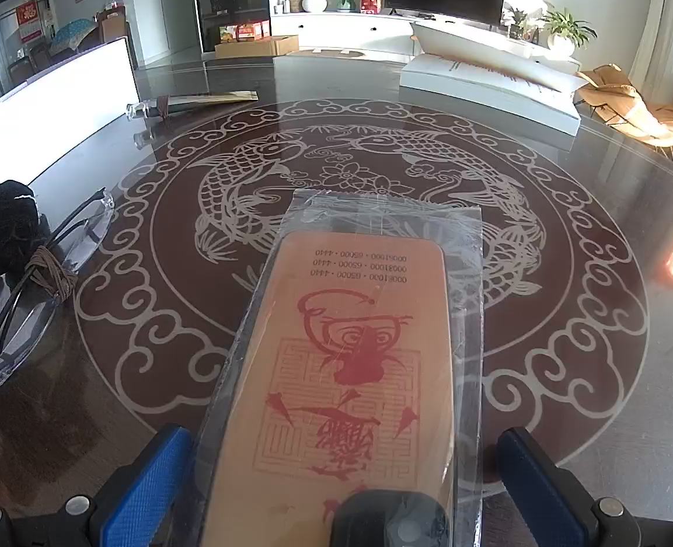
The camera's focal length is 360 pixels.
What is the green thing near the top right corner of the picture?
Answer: A potted plant
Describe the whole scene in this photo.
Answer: A clear plastic sleeve holding a tan, rounded panel with red printed artwork is in front of a gripper with blue pads. Behind it is a dark, shiny table decorated with fish and swirls, with glasses and a white box-like object near its edges. A living area with a white cabinet, a screen and plants is in the background.
What's the z-distance of the point located at (337, 403) from the camera? Use m. Use a full sentence.
Answer: From the viewpoint of this photo, the point located at (337, 403) is 0.099 m away.
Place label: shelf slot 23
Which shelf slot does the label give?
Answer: Slot 23
What is the Euclidean distance between the point located at (337, 403) and pixel (258, 22)? Use m. Use a full sentence.
Answer: Measured in 3D, the distance from the point located at (337, 403) to pixel (258, 22) is 3.136 m.
Find the distance between the point located at (488, 88) and the camera. Use m. Use a full sentence.
Answer: Seen from the camera, the point located at (488, 88) lies at a depth of 0.323 m.
how far away is pixel (606, 467) from the point located at (488, 88)
Use m. Use a full sentence.
Answer: The vector from the point located at (488, 88) to pixel (606, 467) has a length of 0.361 m.
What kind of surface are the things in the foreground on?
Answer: They are on a dark, glossy table with a round decorative pattern.
